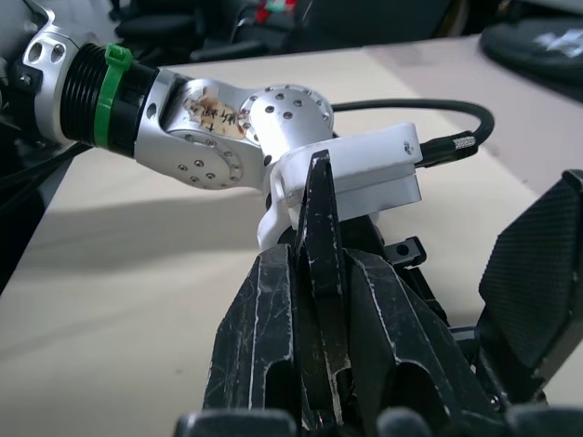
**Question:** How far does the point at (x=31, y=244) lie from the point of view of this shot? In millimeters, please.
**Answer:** 263 millimeters

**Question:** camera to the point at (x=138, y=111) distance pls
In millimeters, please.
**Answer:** 197 millimeters

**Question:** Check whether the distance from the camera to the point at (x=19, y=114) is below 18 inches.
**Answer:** yes

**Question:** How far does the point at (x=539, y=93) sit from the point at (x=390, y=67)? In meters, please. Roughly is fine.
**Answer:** 0.19 meters

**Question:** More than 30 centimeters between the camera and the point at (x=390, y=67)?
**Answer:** yes

